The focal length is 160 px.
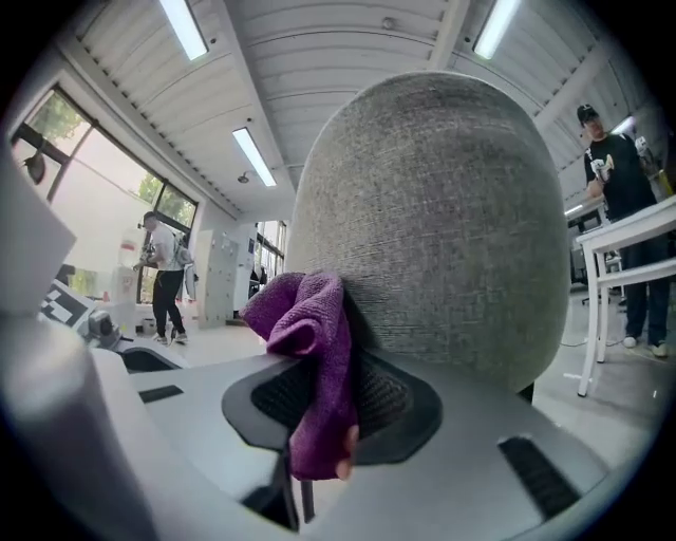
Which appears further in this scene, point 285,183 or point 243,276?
point 243,276

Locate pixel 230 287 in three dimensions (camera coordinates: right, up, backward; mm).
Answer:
(-2444, -470, -3240)

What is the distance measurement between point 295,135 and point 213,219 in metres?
2.713

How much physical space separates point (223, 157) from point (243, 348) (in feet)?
10.218

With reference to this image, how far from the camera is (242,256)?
4.389m

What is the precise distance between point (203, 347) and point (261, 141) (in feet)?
9.936

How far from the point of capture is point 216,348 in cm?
157.4

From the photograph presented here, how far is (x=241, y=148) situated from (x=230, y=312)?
10.661 ft

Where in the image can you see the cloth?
(332,365)

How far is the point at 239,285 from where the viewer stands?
140.73 inches

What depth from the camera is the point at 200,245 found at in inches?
101.80

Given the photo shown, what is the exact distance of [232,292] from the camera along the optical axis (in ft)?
10.873

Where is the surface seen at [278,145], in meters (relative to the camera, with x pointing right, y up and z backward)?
(-0.899, 1.841, -1.986)

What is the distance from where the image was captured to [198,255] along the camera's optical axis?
8.369ft

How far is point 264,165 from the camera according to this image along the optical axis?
6.932 feet

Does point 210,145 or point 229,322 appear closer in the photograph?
point 210,145

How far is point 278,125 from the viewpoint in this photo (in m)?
1.750
